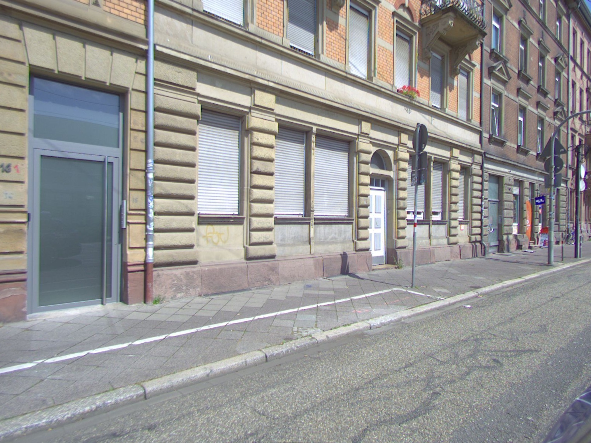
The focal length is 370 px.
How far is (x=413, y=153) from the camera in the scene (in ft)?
38.2

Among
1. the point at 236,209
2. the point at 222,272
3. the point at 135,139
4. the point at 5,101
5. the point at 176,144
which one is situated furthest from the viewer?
the point at 236,209

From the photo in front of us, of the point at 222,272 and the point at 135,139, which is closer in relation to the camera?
the point at 135,139

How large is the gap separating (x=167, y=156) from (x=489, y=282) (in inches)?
295

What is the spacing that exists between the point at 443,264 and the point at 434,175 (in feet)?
10.3

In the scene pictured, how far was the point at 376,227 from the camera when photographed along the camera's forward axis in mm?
10769

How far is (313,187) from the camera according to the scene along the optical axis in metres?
8.64

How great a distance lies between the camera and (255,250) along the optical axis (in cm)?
742

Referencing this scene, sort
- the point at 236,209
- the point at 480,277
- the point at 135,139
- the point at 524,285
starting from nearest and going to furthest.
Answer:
1. the point at 135,139
2. the point at 236,209
3. the point at 524,285
4. the point at 480,277

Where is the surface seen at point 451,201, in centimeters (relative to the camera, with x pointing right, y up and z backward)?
(553, 68, -1306)

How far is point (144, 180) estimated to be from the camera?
237 inches

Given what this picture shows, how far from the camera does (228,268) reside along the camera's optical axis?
702 centimetres

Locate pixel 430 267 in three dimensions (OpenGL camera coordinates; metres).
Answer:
(3.94, -1.29, -10.76)

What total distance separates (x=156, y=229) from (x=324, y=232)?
4.13 m

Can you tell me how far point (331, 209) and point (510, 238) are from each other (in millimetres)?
11422

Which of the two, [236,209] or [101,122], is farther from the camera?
[236,209]

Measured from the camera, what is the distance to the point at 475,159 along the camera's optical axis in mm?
14211

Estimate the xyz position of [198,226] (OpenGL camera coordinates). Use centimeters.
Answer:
(-179, -8, -675)

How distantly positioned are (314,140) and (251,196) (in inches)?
88.3

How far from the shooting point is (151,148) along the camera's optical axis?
5.95 meters

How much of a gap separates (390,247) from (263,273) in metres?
4.96

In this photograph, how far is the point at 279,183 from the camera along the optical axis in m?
8.23
